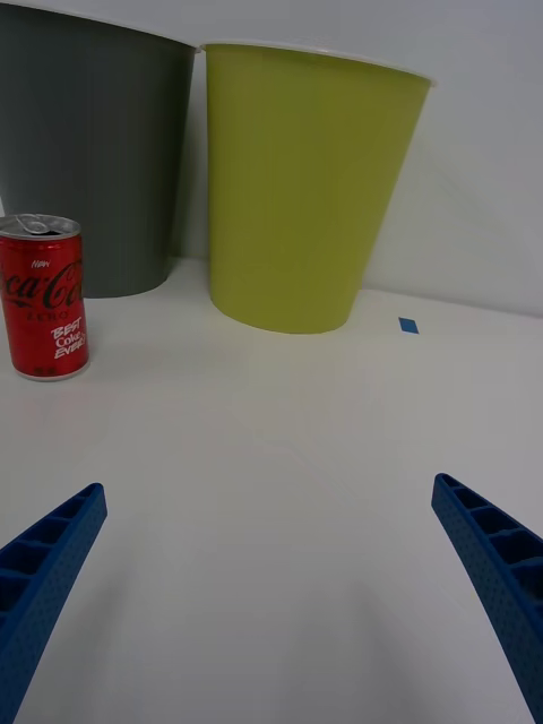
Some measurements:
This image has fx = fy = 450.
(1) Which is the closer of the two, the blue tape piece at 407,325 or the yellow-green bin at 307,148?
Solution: The yellow-green bin.
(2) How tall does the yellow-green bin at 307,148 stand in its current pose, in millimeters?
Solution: 225 mm.
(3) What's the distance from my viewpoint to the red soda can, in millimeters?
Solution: 269 mm.
